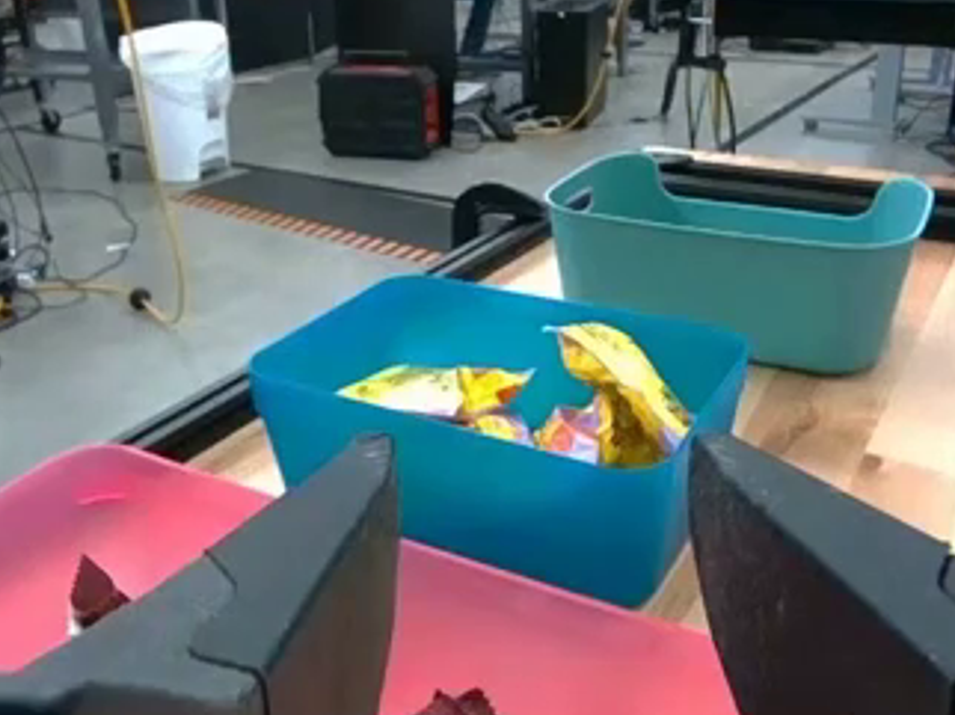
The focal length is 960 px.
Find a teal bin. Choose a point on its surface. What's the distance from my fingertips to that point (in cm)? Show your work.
Where the fingertips would meet: pixel (548, 473), depth ~ 11.0 cm
Teal bin: pixel (790, 277), depth ~ 48.3 cm
Ahead = object depth - fingertip depth = 48.3 - 11.0 = 37.3 cm
Right of the fingertips ~ 15.7 cm
Down from the fingertips ~ -3.3 cm
Total distance = sqrt(ahead**2 + right**2 + down**2) = sqrt(37.3**2 + 15.7**2 + (-3.3)**2) = 40.6 cm
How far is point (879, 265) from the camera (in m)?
0.47
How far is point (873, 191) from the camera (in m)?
0.76
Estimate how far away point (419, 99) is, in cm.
415.5
